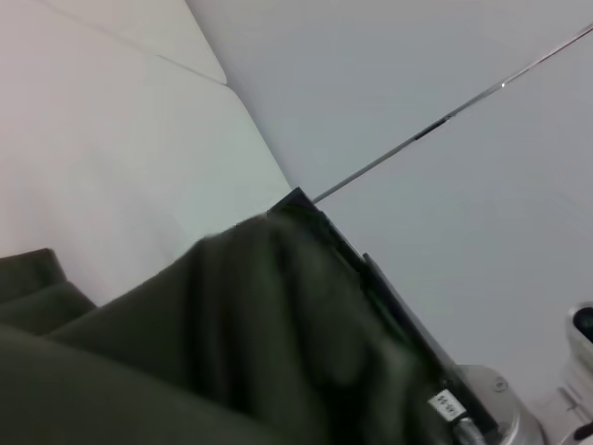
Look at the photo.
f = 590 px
Question: Which lies at a shorter distance from the camera: pixel [464, 269] or pixel [198, 125]?
Answer: pixel [198, 125]

Question: pixel [164, 113] vs pixel [587, 273], which is further away
Answer: pixel [587, 273]

Question: Pixel [518, 150] — depth, in millimeters?
Answer: 650 mm

Question: From where the camera stands, is pixel [76, 183] or pixel [462, 254] closer?
Answer: pixel [76, 183]

